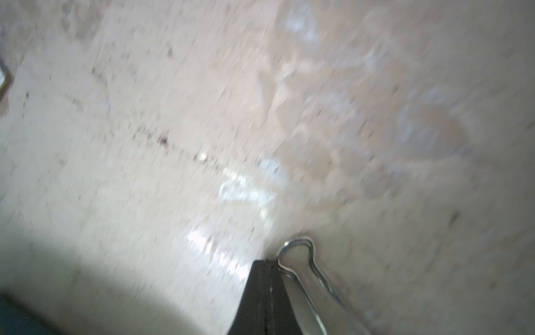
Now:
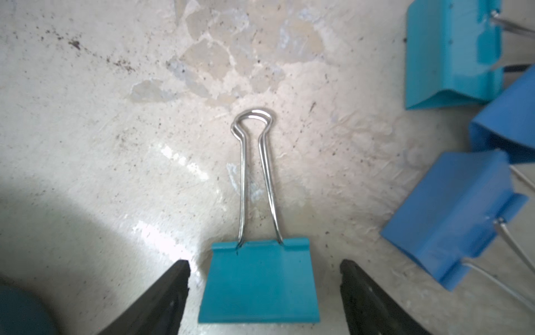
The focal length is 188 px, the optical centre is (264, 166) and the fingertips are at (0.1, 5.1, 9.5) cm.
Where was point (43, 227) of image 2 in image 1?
[145, 322]
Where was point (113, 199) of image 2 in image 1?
[208, 306]
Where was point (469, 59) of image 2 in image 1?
out of view
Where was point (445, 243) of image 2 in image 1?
out of view
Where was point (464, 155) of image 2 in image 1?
out of view
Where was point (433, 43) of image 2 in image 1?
out of view
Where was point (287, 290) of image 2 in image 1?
out of view
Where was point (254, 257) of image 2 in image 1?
out of view
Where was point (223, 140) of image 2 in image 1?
[330, 252]
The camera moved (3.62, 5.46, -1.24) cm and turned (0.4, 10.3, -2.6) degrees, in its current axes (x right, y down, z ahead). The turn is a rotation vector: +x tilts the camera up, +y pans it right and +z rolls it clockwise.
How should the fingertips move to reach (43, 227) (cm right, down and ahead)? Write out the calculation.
In image 1: (145, 322)
Lens distortion: small
With the camera's turn undone = (145, 322) rotated by (-0.4, -10.3, 2.6) degrees = (81, 341)
Shift in y = 341 - 227 = 114 px
Pixels from centre = 341 - 166 = 175 px
Depth = (focal length * move down - pixels from centre * move ahead) / shift = (188 * 5.46 - 175 * (-1.24)) / 114 = (1026.48 - (-217)) / 114 = 1243.48 / 114 = 10.9 cm
Right of the camera ≈ -12.9 cm
Down from the camera ≈ 3.3 cm
Offset = (right, down, depth) - fingertips = (-12.9, 3.3, 10.9) - (0.1, 5.1, 9.5) = (-13.0, -1.8, 1.4) cm
Between the fingers? no
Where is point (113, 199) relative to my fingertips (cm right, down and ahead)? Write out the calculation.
In image 1: (208, 306)
Lens distortion: small
With the camera's turn undone = (208, 306) rotated by (-0.4, -10.3, 2.6) degrees = (161, 315)
Shift in y = 315 - 199 = 116 px
Pixels from centre = 315 - 166 = 149 px
Depth = (focal length * move down - pixels from centre * move ahead) / shift = (188 * 5.46 - 149 * (-1.24)) / 116 = (1026.48 - (-184.76)) / 116 = 1211.24 / 116 = 10.4 cm
Right of the camera = (x - centre x) * depth / focal length = (113 - 264) * 10.4 / 188 = -8.4 cm
Down from the camera = (y - centre y) * depth / focal length = (199 - 166) * 10.4 / 188 = 1.8 cm
Offset = (right, down, depth) - fingertips = (-8.4, 1.8, 10.4) - (0.1, 5.1, 9.5) = (-8.5, -3.3, 0.9) cm
Between the fingers? no
